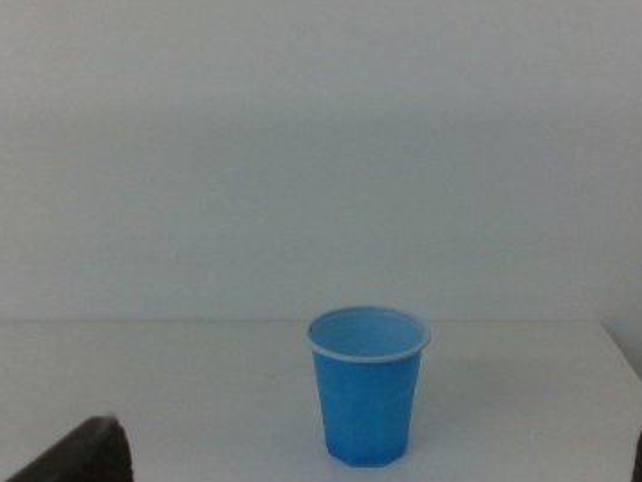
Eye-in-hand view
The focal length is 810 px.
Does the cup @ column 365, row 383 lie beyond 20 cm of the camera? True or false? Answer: true
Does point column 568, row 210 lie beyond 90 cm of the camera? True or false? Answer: false
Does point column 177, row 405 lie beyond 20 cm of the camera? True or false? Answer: true
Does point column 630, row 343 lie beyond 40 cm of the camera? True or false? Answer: true
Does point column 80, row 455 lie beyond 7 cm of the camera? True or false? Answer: true
